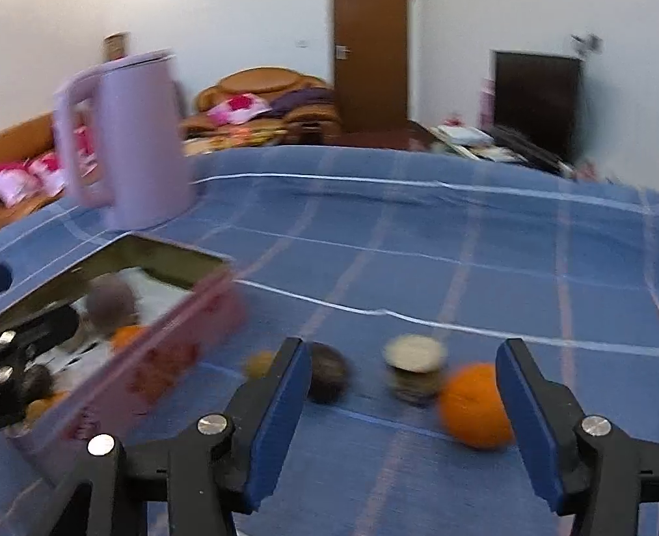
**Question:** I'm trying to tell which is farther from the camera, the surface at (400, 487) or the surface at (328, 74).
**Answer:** The surface at (328, 74).

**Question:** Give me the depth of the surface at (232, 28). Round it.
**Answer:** 142in.

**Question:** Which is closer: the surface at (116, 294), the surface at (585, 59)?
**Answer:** The surface at (116, 294).

